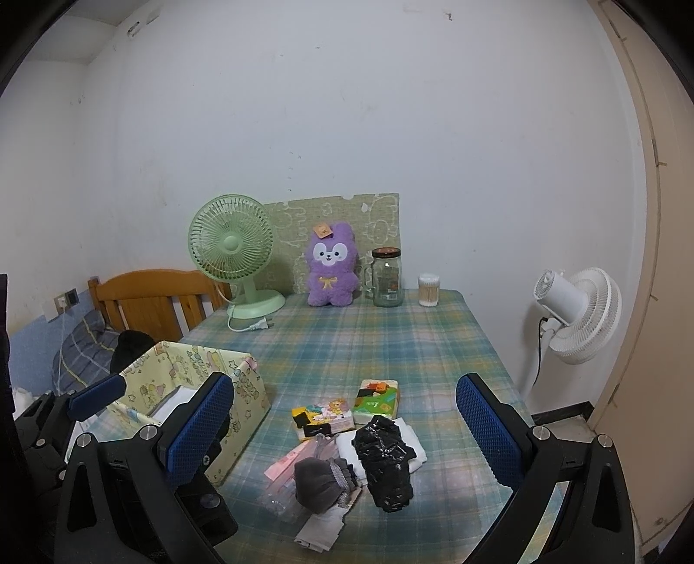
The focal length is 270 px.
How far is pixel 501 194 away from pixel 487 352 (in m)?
0.479

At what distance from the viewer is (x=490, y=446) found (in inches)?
2.82

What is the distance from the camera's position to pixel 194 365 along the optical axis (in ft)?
1.173

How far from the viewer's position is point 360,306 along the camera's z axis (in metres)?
0.687

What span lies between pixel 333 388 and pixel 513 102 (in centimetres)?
89.5

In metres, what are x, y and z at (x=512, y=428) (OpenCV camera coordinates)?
(0.053, 0.041, 0.065)

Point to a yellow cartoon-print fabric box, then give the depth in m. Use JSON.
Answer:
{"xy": [246, 398], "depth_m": 0.302}

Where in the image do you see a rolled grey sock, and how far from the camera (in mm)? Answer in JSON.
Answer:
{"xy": [318, 479], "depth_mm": 200}

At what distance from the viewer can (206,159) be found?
2.257 feet

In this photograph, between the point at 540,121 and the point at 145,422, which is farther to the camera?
the point at 540,121

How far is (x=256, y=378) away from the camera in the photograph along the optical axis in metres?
0.329

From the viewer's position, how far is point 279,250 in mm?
780

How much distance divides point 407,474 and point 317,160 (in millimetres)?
727

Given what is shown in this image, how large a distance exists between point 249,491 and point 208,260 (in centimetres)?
50.8

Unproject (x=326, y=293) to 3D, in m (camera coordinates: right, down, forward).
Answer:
(-0.047, -0.012, 0.687)

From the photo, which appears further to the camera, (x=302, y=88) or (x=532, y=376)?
(x=532, y=376)

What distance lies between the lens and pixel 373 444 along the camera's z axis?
23.6 centimetres

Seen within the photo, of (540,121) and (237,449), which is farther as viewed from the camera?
(540,121)

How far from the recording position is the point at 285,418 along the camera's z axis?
1.136ft
